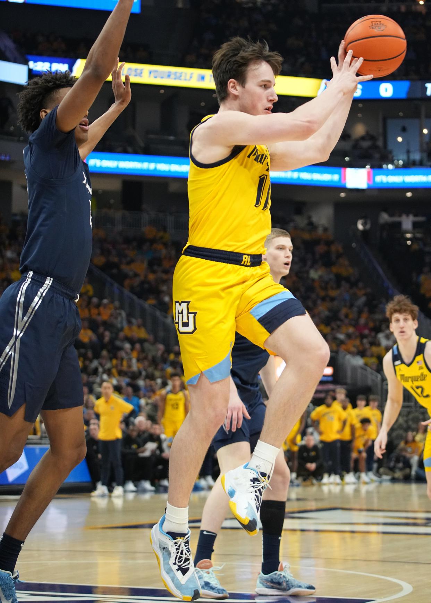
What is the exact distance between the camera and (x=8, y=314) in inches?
152

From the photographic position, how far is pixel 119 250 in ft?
90.6

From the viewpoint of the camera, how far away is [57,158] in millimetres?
3971

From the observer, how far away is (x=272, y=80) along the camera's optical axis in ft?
13.9

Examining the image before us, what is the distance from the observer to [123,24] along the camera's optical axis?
368 cm

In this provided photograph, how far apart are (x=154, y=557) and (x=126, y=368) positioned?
1273cm

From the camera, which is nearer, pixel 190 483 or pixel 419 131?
pixel 190 483

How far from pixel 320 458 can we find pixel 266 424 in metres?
13.6

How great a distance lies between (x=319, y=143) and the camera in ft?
14.4

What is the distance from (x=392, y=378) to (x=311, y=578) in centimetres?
252

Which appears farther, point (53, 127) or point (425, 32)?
point (425, 32)

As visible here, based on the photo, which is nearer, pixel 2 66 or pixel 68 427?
pixel 68 427

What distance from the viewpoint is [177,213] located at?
3125 cm

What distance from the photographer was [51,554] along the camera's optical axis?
6.90 meters

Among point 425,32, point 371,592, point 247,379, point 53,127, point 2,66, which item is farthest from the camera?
point 425,32

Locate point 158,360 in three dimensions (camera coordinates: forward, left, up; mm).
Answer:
(20594, 1540, -1572)

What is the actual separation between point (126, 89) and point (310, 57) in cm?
3122

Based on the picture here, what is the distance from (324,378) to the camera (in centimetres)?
2389

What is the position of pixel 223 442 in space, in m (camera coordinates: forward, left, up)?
(5.45, -0.06, -1.00)

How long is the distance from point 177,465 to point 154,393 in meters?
13.1

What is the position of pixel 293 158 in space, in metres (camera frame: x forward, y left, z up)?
(4.49, -0.46, 0.84)

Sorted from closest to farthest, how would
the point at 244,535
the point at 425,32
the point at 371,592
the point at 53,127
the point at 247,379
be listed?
the point at 53,127, the point at 371,592, the point at 247,379, the point at 244,535, the point at 425,32

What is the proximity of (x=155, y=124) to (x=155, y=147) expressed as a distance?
4541 mm
